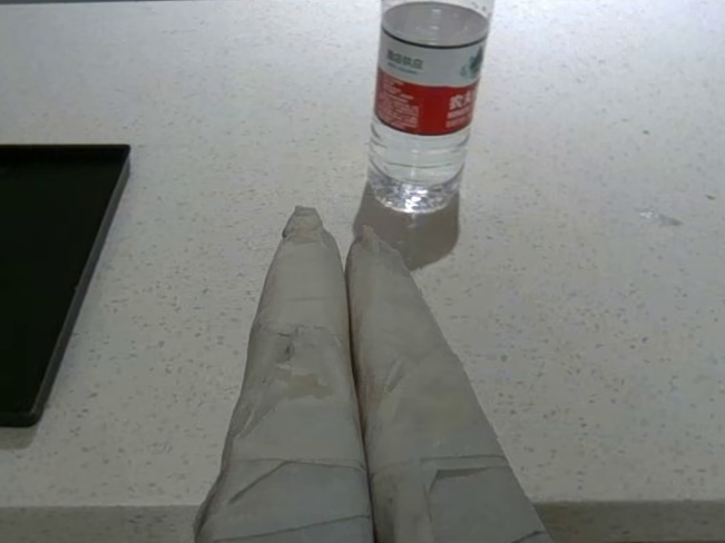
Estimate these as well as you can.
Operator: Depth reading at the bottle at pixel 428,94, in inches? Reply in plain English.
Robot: Roughly 16.7 inches from the viewpoint.
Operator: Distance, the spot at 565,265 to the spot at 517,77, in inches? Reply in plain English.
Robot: Roughly 9.4 inches.
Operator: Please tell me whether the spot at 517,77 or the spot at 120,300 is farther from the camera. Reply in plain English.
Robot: The spot at 517,77 is further away.
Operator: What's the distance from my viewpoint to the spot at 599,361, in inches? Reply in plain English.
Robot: Depth: 15.2 inches.
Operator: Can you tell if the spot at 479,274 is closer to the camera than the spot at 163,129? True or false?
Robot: True.
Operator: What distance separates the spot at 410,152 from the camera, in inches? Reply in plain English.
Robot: 17.7 inches or so.
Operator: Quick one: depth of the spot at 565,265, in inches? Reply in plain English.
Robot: Somewhere near 17.4 inches.
